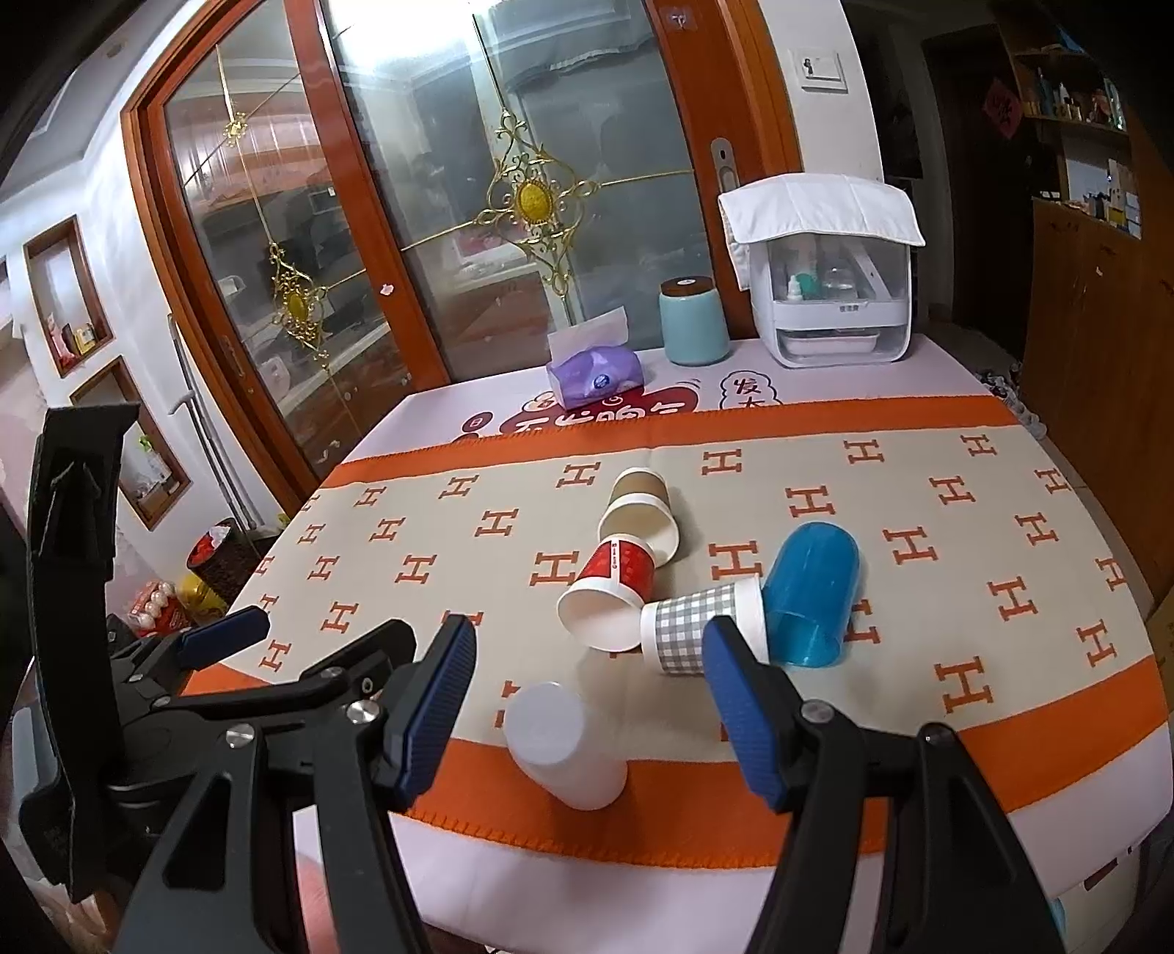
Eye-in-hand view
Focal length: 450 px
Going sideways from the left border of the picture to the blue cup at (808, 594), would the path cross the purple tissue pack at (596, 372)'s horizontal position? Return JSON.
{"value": "yes"}
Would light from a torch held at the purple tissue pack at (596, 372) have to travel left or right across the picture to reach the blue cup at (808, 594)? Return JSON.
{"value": "right"}
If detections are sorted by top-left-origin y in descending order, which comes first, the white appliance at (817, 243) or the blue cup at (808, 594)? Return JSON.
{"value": "the blue cup"}
